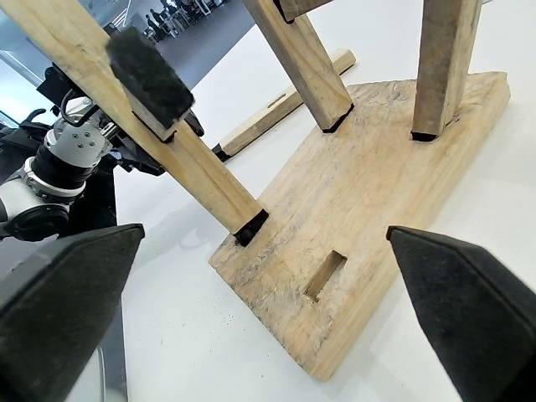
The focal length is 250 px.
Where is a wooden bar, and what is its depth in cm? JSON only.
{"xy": [449, 21], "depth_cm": 12.5}
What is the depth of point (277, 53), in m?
0.210
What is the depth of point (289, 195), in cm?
22.4
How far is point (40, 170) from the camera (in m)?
0.304
